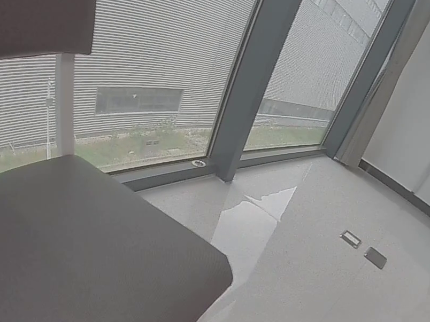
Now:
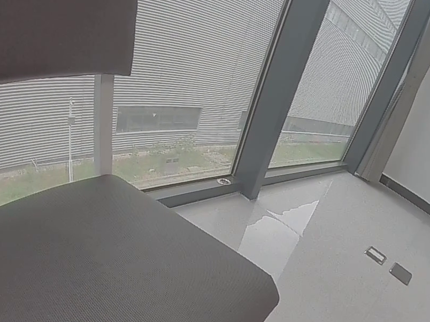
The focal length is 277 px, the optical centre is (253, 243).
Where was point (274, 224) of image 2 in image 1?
[249, 207]
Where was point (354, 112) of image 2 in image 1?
[334, 97]
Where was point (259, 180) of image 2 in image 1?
[234, 162]
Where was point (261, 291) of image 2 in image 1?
[212, 271]
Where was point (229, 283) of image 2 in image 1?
[182, 262]
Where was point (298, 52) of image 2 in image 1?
[275, 34]
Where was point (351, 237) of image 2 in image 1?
[327, 221]
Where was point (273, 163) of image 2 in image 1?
[250, 145]
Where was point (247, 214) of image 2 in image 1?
[222, 197]
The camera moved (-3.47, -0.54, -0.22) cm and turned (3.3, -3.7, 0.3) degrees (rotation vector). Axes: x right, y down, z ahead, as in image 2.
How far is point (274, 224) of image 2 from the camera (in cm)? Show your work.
Same point in image 1: (249, 207)
Lens distortion: small
Corrected for the turn = (249, 207) rotated by (-3.3, 3.7, -0.3) degrees = (267, 223)
Parallax in x = 267 - 274 = -7 px, too small to triangulate
Depth: about 134.0 cm
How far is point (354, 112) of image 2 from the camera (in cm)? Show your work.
Same point in image 1: (334, 97)
Lens distortion: too large to triangulate
Depth: about 209.2 cm
